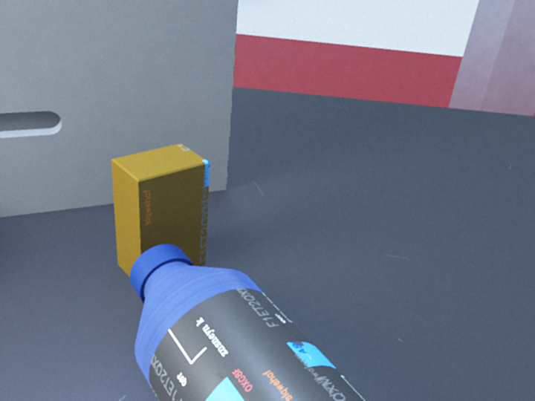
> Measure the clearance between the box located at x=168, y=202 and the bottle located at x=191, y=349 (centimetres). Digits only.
2
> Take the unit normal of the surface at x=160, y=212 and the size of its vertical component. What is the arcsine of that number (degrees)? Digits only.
0
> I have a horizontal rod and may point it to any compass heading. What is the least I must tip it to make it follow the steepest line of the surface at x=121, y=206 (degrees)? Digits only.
90
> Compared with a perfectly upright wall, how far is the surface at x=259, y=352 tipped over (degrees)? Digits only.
83
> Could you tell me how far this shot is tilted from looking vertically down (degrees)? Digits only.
60
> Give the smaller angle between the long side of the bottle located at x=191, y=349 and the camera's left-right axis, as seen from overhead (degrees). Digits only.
56
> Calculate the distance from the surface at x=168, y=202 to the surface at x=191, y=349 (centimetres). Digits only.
10
